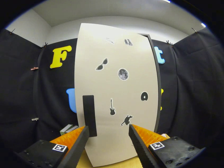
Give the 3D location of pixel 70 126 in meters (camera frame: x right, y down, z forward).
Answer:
(-0.328, 0.384, 0.556)

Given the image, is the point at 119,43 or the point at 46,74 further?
the point at 46,74

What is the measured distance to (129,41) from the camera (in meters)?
0.341

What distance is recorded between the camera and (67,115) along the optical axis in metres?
0.795

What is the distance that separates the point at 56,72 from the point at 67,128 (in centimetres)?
68.5

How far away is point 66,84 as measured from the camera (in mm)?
826

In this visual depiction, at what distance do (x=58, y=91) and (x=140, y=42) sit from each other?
35.54 inches

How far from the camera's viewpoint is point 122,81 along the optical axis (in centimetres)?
30.8

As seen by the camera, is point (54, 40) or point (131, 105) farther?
point (54, 40)

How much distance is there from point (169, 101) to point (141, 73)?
85.7cm

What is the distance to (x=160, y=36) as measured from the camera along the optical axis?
99.8 cm

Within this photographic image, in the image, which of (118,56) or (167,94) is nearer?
(118,56)

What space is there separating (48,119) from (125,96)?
40.69 inches

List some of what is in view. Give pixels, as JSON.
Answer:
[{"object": "black foam handle", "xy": [90, 115]}, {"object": "tall cream cabinet", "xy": [116, 97]}]

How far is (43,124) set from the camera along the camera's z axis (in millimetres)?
728

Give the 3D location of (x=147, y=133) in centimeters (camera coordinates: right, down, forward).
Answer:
(5.4, 8.2, 10.2)

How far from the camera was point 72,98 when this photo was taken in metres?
0.811

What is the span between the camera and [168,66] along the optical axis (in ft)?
3.025
